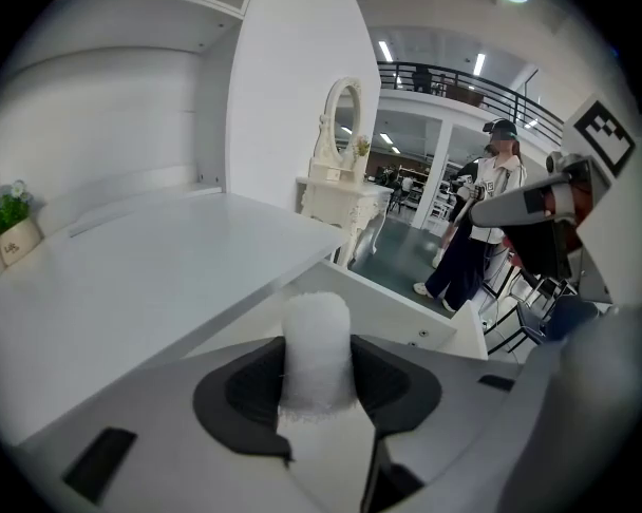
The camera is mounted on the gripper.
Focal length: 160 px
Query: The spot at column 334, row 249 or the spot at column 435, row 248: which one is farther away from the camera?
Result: spot at column 435, row 248
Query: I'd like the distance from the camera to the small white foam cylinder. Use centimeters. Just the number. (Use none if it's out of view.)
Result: 8.1
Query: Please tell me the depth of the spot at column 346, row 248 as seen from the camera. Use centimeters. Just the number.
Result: 96.2
